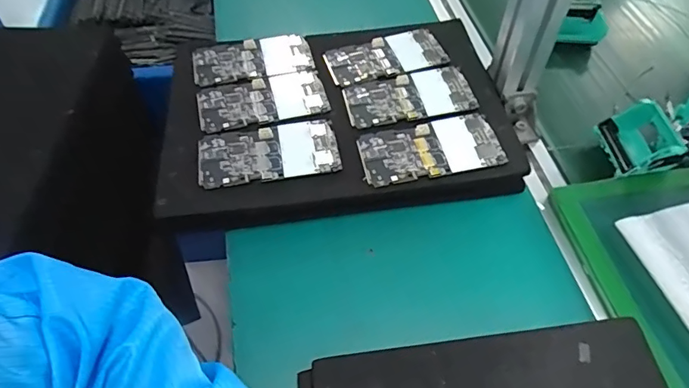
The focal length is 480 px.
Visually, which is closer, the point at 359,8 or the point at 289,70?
the point at 289,70

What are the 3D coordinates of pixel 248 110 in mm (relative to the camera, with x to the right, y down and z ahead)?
(-99, -86, 494)

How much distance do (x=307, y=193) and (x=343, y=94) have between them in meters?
0.138

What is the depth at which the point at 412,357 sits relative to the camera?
0.361 metres

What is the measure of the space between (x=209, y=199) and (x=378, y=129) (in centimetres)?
17.7

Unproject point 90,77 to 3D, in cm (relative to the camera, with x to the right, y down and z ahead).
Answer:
(-35.9, -16.5, 67.7)

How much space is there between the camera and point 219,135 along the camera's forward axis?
472 mm

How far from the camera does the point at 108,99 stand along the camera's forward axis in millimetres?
689

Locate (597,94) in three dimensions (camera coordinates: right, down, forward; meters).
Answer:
(0.324, -0.128, 0.613)

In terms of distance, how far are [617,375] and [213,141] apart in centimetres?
39.1

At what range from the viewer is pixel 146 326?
12.80 inches

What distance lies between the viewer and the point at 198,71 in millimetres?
520

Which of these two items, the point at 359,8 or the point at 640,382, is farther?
the point at 359,8

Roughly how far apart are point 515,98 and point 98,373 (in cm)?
44.8

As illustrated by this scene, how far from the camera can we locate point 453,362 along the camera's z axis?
356mm

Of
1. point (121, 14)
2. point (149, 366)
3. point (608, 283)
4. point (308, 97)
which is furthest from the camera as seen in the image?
point (121, 14)

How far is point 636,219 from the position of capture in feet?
1.411

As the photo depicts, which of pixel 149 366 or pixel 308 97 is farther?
pixel 308 97

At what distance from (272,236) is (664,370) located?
326 millimetres

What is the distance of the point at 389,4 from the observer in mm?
1078

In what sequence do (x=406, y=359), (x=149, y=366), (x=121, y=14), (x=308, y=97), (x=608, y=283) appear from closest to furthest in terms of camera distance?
(x=149, y=366) → (x=406, y=359) → (x=608, y=283) → (x=308, y=97) → (x=121, y=14)

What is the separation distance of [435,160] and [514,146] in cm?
8.3

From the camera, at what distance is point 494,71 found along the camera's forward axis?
512 millimetres
